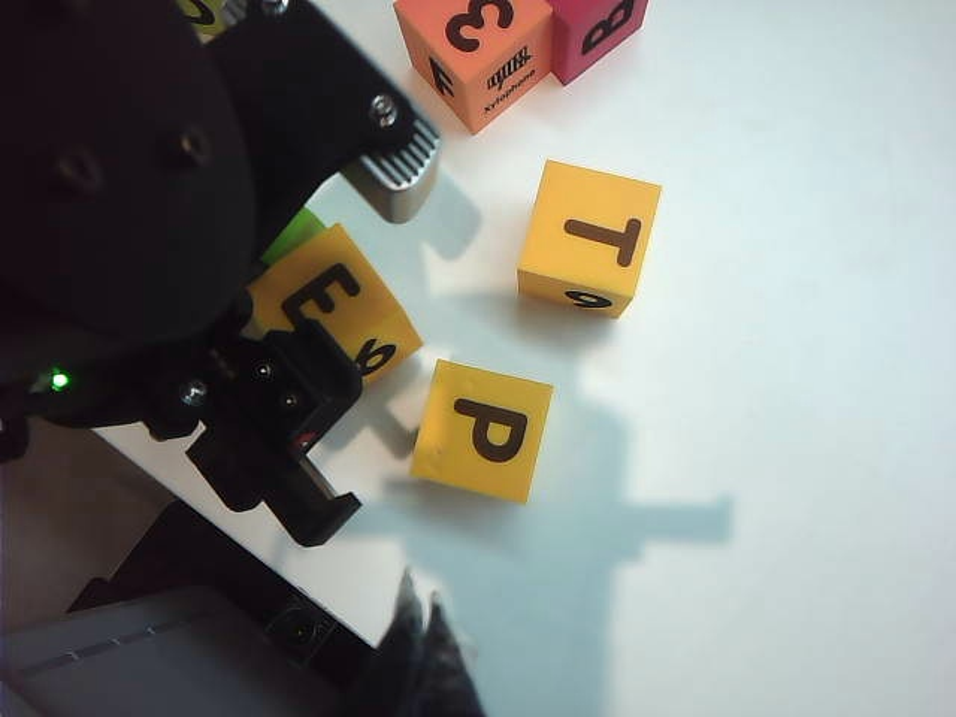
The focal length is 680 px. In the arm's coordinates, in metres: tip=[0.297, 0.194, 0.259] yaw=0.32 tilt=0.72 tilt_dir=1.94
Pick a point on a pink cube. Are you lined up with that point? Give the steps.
Pink cube: at (599, 33)
Spot straight below the gripper: (496, 517)
Offset right in the picture ≈ 0.047 m
Offset up in the picture ≈ 0.228 m
Picture right, in the arm's axes = (cos(yaw), sin(yaw)) = (cos(0.32), sin(0.32)) = (0.949, 0.315)
Picture up, in the arm's axes = (-sin(yaw), cos(yaw)) = (-0.315, 0.949)
Move = offset right * picture right + offset up * picture up = 0.047 * (0.949, 0.315) + 0.228 * (-0.315, 0.949) = (-0.027, 0.231) m
Goal = tip + move = (0.297, 0.194) + (-0.027, 0.231) = (0.270, 0.425) m
Distance to move = sqrt((-0.027)^2 + 0.231^2) = 0.233 m
Lined up (within 0.02 m)? 0.233 >= 0.02, so no
